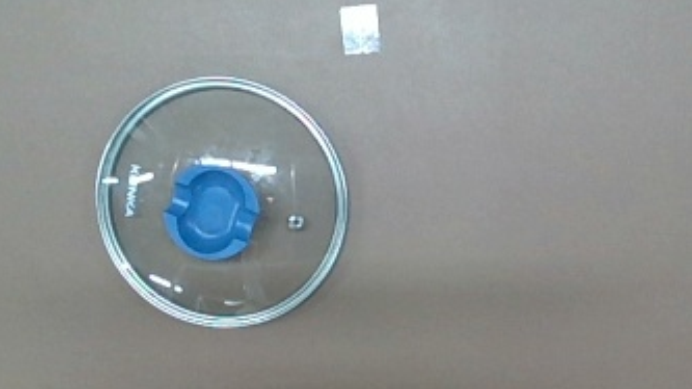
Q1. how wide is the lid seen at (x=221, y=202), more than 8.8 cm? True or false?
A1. True.

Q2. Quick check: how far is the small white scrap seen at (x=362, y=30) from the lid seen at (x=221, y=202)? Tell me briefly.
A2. About 14.8 cm.

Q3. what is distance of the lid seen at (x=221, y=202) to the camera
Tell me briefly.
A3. Around 53.2 cm.

